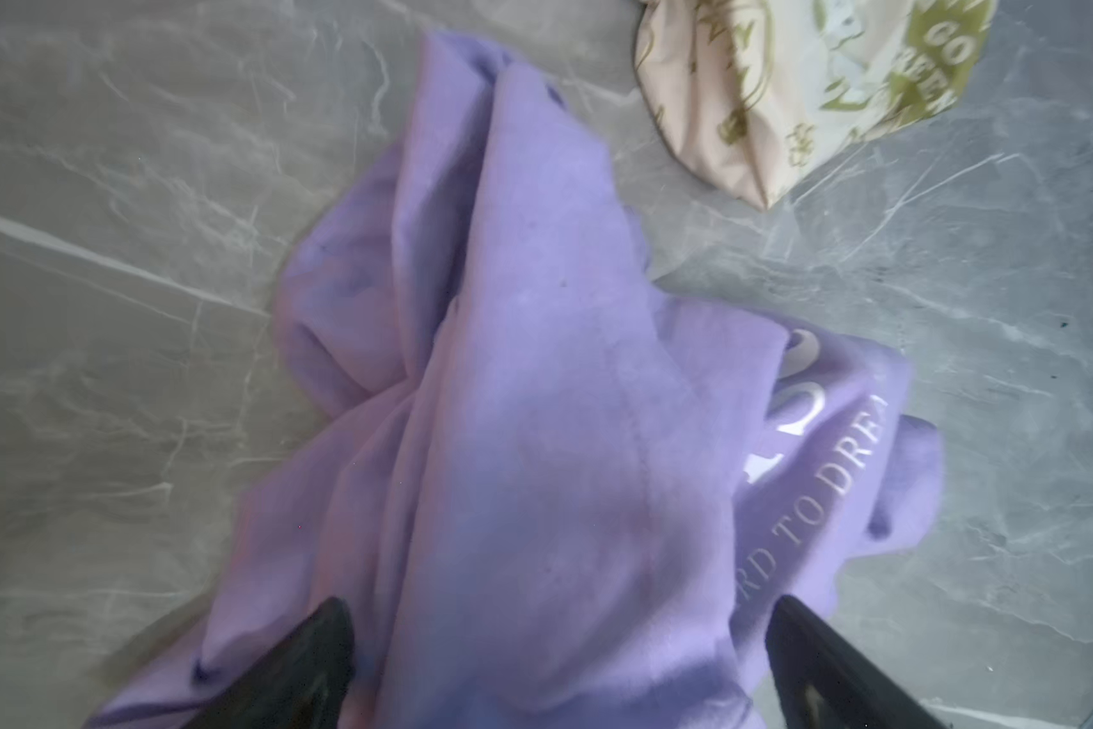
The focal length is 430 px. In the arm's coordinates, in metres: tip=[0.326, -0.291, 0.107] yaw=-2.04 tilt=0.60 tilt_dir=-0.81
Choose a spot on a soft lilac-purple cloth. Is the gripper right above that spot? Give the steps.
Soft lilac-purple cloth: at (555, 507)
Spot straight below the gripper: (554, 610)
Gap right in the picture ≈ 0.000 m
Gap up in the picture ≈ 0.021 m
Picture right, in the arm's axes = (cos(yaw), sin(yaw)) = (cos(-2.04), sin(-2.04)) = (-0.452, -0.892)
Picture up, in the arm's axes = (-sin(yaw), cos(yaw)) = (0.892, -0.452)
Move = gap right × picture right + gap up × picture up = 0.000 × (-0.452, -0.892) + 0.021 × (0.892, -0.452) = (0.019, -0.009) m
Target = tip + move = (0.326, -0.291) + (0.019, -0.009) = (0.345, -0.300) m
Distance to move = √(0.019² + (-0.009)²) = 0.021 m
Lined up (within 0.02 m)? 0.021 ≥ 0.02, so no
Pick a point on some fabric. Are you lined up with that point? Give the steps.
Fabric: at (772, 81)
Spot straight below the gripper: (554, 610)
Gap right in the picture ≈ 0.093 m
Gap up in the picture ≈ 0.162 m
Picture right, in the arm's axes = (cos(yaw), sin(yaw)) = (cos(-2.04), sin(-2.04)) = (-0.452, -0.892)
Picture up, in the arm's axes = (-sin(yaw), cos(yaw)) = (0.892, -0.452)
Move = gap right × picture right + gap up × picture up = 0.093 × (-0.452, -0.892) + 0.162 × (0.892, -0.452) = (0.102, -0.156) m
Target = tip + move = (0.326, -0.291) + (0.102, -0.156) = (0.428, -0.447) m
Distance to move = √(0.102² + (-0.156)²) = 0.186 m
Lined up (within 0.02 m)? 0.186 ≥ 0.02, so no
